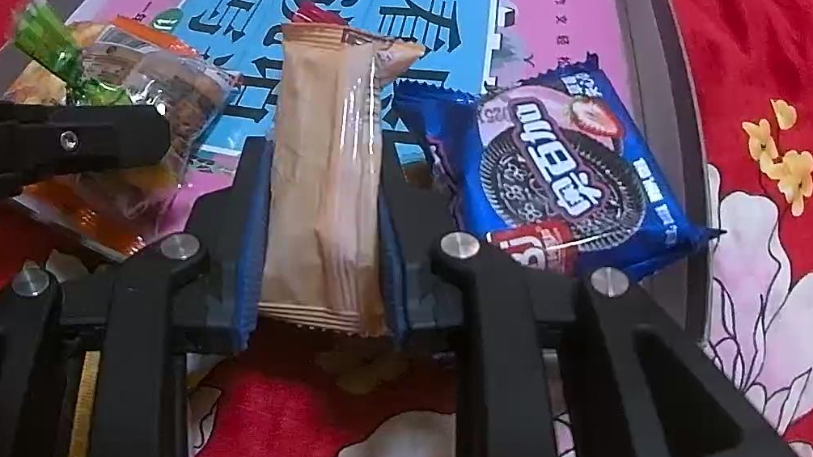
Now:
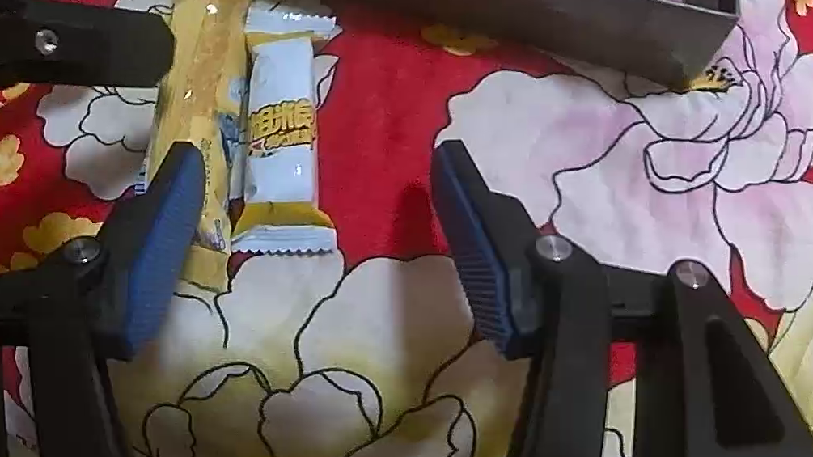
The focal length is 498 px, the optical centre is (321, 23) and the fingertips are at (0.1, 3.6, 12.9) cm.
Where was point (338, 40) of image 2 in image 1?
[222, 368]
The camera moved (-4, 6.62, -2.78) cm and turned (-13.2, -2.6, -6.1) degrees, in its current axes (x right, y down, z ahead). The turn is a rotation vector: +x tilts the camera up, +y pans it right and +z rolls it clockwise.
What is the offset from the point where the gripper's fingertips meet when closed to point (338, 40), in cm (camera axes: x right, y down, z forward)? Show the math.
Same point in image 1: (222, 368)
Lens distortion: too large to triangulate
Depth ≈ 17.1 cm
Right of the camera = (x − centre x) × depth / focal length = (338 − 321) × 17.1 / 498 = 0.6 cm
Down from the camera = (y − centre y) × depth / focal length = (40 − 23) × 17.1 / 498 = 0.6 cm
Offset = (right, down, depth) − fingertips = (0.6, 0.6, 17.1) − (0.1, 3.6, 12.9) = (0.5, -3.0, 4.2) cm
Between the fingers? no
